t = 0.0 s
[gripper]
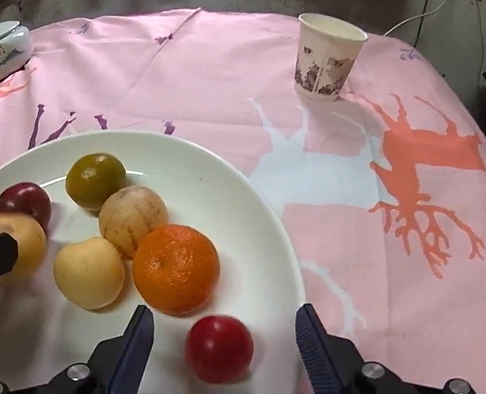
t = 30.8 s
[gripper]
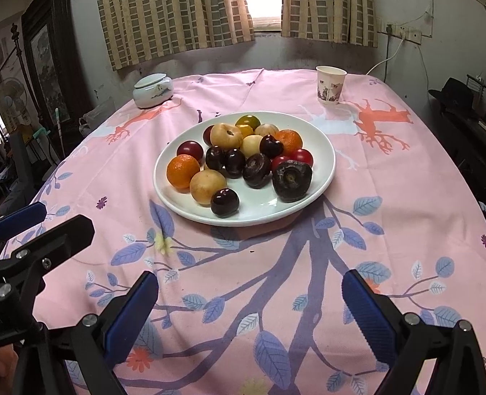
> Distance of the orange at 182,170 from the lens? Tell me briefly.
Estimated at 0.276 m.
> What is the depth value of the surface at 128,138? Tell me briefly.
It's 0.470 m away.
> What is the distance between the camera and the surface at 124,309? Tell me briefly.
Maybe 0.072 m.
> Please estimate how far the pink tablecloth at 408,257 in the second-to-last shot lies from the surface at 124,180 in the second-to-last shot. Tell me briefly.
Just about 0.196 m.
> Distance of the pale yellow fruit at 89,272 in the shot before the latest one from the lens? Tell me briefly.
That's 0.136 m.
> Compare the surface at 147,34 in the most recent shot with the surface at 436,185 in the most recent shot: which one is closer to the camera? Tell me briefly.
The nearer one is the surface at 436,185 in the most recent shot.
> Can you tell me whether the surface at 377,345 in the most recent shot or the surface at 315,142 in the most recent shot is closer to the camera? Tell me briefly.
The surface at 377,345 in the most recent shot is closer to the camera.
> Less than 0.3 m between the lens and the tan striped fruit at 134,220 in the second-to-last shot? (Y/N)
Y
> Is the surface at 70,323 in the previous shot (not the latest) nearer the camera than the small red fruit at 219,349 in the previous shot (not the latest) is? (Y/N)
N
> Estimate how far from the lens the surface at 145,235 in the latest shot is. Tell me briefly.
The depth is 0.261 m.
